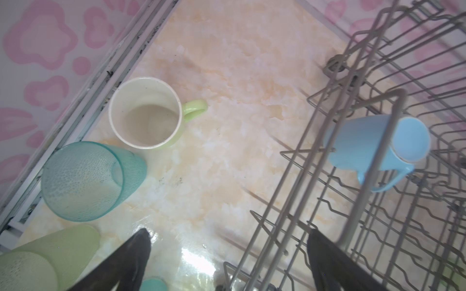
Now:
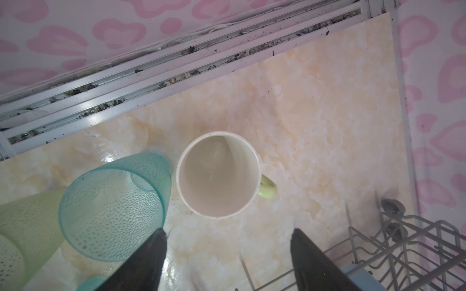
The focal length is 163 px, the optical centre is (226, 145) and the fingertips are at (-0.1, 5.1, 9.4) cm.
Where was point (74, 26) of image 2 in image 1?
[10, 103]
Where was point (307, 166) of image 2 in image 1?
[245, 84]
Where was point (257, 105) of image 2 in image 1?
[174, 69]
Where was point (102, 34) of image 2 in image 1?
[35, 99]
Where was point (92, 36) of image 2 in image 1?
[29, 105]
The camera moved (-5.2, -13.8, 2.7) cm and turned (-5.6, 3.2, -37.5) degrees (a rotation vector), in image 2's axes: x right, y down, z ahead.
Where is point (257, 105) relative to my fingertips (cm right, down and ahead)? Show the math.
In image 1: (174, 69)
Lens distortion: small
Without the rotation = (174, 69) rotated by (5.6, -3.2, 37.5) degrees = (228, 28)
Disparity in y = 28 − 105 = -77 px
Pixels from centre = 28 − 145 = -117 px
Depth = (focal length × move down − pixels from centre × move ahead) ÷ disparity = (163 × (-13.8) − (-117) × 2.7) ÷ (-77) = (-2249.4 − (-315.9)) ÷ (-77) = -1933.5 ÷ (-77) = 25.1 cm
Right of the camera ≈ 4.7 cm
Down from the camera ≈ -5.8 cm
From the fingertips = (right, down, depth) − fingertips = (4.7, -5.8, 25.1) − (-0.1, 5.1, 9.4) = (4.8, -10.9, 15.7) cm
Would closing now pinch that exact spot? no
